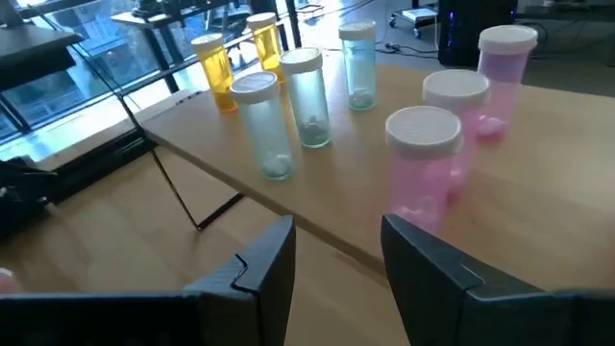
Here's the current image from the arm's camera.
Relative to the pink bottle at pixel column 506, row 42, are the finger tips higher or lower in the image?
Lower
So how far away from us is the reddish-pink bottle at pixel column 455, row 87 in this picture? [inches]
Around 4.9 inches
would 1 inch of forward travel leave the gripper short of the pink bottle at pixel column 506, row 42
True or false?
True
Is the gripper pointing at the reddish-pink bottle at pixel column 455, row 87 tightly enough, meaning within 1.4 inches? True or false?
False
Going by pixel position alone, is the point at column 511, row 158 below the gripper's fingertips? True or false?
False
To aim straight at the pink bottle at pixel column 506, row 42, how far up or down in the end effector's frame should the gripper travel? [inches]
Up: 2.5 inches
